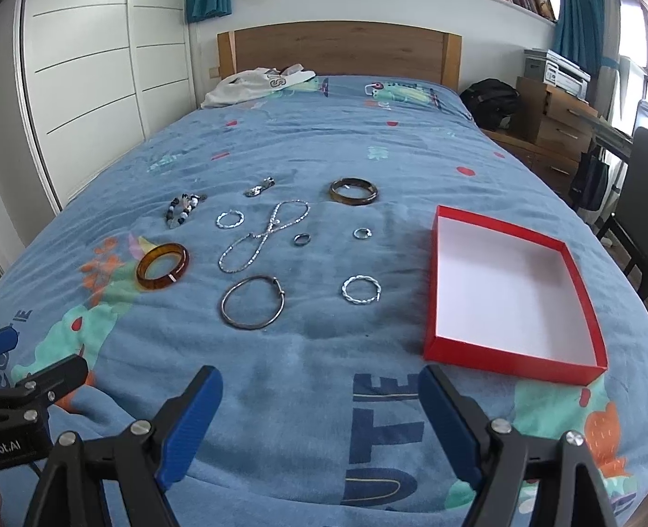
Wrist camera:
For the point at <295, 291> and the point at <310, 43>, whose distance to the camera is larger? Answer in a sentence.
Out of the point at <295, 291> and the point at <310, 43>, the one further from the camera is the point at <310, 43>.

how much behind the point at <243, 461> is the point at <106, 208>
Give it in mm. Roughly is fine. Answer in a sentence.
The difference in camera distance, the point at <106, 208> minus the point at <243, 461>, is 298 mm.

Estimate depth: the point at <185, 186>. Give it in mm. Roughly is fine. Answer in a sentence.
The depth of the point at <185, 186> is 489 mm.

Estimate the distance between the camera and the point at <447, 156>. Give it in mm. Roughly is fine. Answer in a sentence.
The point at <447, 156> lies at roughly 622 mm from the camera.

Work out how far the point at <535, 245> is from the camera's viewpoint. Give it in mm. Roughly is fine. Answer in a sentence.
Judging by eye, the point at <535, 245> is 319 mm from the camera.

